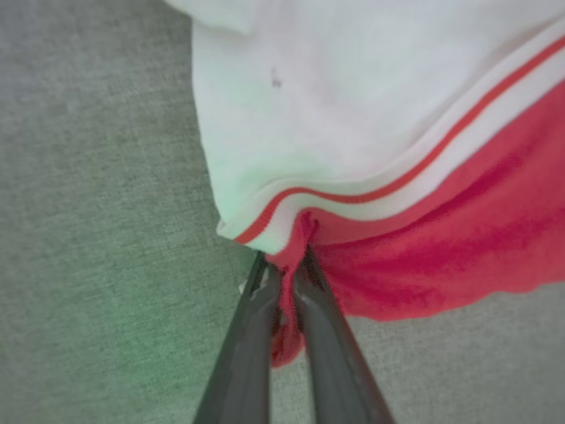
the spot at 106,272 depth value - 9 cm
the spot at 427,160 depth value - 9 cm
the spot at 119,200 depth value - 9 cm
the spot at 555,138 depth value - 9 cm
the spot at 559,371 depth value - 13 cm
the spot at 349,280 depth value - 10 cm
